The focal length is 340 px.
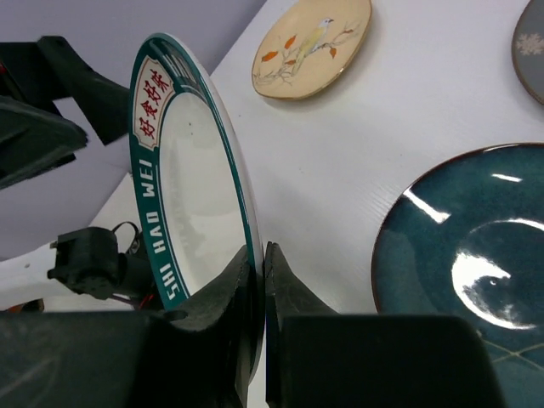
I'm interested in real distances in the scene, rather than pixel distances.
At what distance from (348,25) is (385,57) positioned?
89 millimetres

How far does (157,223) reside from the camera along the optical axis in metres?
0.27

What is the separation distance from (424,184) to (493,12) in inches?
8.44

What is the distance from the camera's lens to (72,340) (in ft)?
0.11

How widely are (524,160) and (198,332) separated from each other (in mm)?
317

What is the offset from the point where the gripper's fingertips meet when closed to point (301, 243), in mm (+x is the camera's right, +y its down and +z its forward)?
(38, 25, 255)

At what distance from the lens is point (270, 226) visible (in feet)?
1.45

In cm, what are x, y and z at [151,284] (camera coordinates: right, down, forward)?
(-18.7, 12.0, 51.3)

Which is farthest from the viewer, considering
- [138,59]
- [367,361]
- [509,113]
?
[509,113]

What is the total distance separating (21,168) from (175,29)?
1.645ft

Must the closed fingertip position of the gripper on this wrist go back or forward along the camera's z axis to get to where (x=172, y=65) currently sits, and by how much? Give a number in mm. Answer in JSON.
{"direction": "forward", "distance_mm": 25}

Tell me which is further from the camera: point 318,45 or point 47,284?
point 318,45

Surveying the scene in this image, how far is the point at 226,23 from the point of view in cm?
65.5

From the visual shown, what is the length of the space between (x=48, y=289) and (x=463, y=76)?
56.5cm

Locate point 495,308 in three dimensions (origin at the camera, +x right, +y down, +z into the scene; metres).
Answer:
(0.175, 0.081, 0.262)

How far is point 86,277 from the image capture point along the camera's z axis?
43.2cm

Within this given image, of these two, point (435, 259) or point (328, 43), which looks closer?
point (435, 259)

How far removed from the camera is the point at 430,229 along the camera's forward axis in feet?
1.00

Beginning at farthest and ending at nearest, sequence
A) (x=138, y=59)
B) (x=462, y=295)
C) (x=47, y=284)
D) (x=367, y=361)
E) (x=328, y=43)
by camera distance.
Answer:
1. (x=328, y=43)
2. (x=47, y=284)
3. (x=462, y=295)
4. (x=138, y=59)
5. (x=367, y=361)

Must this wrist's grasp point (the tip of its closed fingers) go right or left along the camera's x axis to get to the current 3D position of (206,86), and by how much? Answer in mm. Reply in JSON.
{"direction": "left", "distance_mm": 22}

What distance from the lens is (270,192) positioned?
1.522 feet

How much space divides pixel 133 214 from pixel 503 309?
60.7 cm

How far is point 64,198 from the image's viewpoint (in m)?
0.69

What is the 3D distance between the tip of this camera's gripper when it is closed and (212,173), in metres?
0.07

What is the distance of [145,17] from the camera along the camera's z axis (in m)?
0.58

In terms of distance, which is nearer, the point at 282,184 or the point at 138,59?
the point at 138,59

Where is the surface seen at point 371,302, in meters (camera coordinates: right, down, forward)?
(0.096, 0.094, 0.329)
